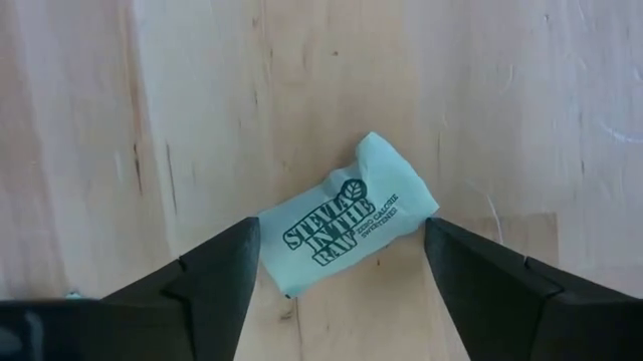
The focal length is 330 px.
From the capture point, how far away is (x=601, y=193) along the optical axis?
9.5 centimetres

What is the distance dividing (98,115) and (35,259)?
60mm

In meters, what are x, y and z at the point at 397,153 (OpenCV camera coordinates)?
(0.023, -0.007, 0.098)

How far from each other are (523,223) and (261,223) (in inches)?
3.19

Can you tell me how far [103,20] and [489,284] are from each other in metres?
0.137

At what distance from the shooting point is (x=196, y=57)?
0.340 feet

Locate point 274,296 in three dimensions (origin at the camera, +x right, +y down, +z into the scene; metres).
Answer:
(-0.015, 0.040, 0.110)

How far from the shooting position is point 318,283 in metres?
0.108

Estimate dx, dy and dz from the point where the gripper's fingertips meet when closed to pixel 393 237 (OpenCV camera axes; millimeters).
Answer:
(13, 0, -7)

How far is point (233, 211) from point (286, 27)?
0.198ft

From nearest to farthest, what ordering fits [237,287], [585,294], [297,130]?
1. [585,294]
2. [237,287]
3. [297,130]

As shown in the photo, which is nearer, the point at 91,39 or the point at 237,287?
the point at 237,287

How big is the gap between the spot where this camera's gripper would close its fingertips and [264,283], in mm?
33

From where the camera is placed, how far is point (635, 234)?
0.095 meters

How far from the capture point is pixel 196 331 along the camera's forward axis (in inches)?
2.39

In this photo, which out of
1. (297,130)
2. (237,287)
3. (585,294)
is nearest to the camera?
(585,294)

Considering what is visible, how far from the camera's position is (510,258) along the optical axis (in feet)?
0.252

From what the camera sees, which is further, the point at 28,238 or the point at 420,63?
the point at 28,238

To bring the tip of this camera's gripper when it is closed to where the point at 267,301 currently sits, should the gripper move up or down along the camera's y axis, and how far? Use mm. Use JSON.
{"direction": "down", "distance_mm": 23}

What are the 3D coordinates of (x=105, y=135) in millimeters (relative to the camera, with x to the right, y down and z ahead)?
(-72, -15, 110)

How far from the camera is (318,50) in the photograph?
0.099 metres

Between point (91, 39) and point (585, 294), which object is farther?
point (91, 39)

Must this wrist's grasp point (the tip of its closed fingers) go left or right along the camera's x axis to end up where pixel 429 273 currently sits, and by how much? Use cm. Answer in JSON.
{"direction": "right", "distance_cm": 2.4}

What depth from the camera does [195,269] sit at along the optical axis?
0.069m

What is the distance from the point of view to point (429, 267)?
4.06 inches

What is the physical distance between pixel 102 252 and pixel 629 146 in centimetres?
17.1

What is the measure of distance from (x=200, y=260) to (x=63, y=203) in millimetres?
77
